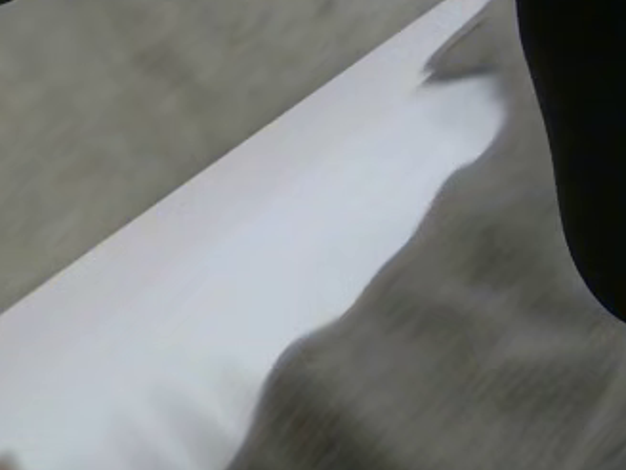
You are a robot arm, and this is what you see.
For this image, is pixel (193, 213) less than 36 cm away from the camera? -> no
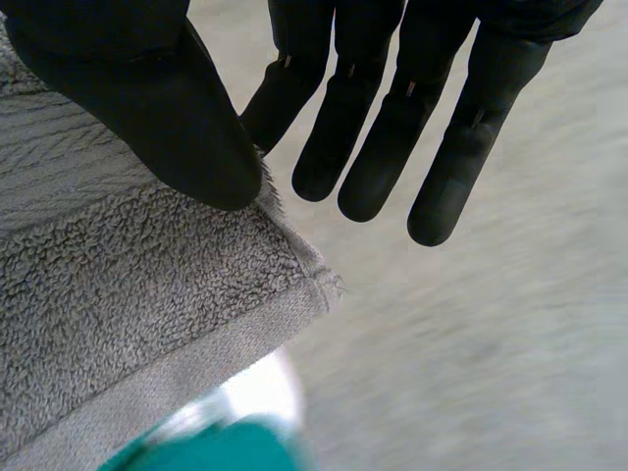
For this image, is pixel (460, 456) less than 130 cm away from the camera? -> yes
